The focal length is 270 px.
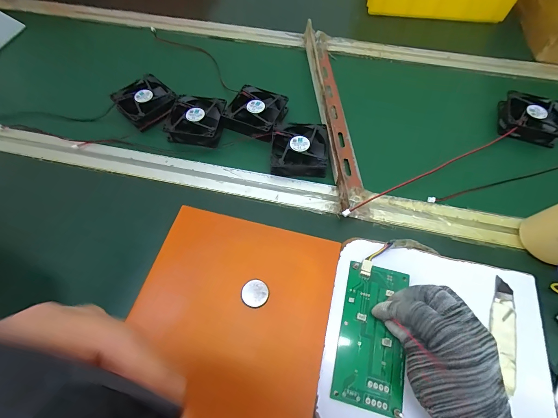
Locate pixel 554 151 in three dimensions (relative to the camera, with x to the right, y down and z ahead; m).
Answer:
(0.419, -0.087, 0.416)

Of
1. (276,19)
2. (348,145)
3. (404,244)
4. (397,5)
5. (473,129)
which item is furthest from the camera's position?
(276,19)

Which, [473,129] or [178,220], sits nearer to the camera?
[178,220]

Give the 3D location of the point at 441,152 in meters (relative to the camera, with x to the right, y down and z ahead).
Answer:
(0.301, -0.105, 0.507)

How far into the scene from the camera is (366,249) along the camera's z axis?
1.046 feet

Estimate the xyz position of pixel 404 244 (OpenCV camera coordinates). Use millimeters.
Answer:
(146, 42, 319)

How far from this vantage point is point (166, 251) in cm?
31.4

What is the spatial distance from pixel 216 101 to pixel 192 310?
12.20 inches

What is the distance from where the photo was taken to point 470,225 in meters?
0.354

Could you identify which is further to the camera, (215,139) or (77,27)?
(77,27)

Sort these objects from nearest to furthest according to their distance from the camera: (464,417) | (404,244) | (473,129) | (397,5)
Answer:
(464,417) < (404,244) < (473,129) < (397,5)

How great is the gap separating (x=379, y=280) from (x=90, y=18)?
75.4 centimetres

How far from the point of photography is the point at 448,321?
0.731 ft

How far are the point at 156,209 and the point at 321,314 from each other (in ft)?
1.654

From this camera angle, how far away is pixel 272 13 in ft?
2.541

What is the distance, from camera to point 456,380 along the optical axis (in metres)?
0.204

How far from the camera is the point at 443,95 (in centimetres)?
50.2

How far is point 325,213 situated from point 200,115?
24.0 centimetres

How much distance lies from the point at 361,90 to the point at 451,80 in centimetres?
16.4

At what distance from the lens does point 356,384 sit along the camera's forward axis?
0.844 ft

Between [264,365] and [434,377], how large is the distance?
0.150m

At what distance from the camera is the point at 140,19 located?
0.574 metres
